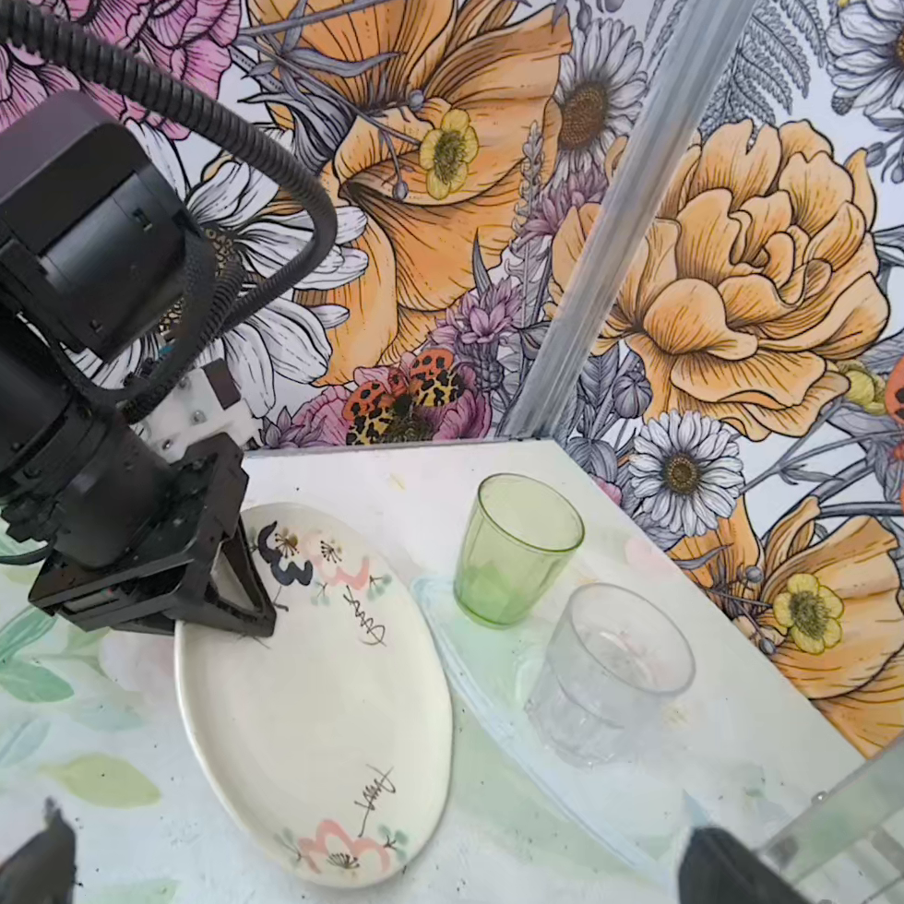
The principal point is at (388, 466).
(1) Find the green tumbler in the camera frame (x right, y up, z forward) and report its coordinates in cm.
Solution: (8.4, -2.8, 43.8)
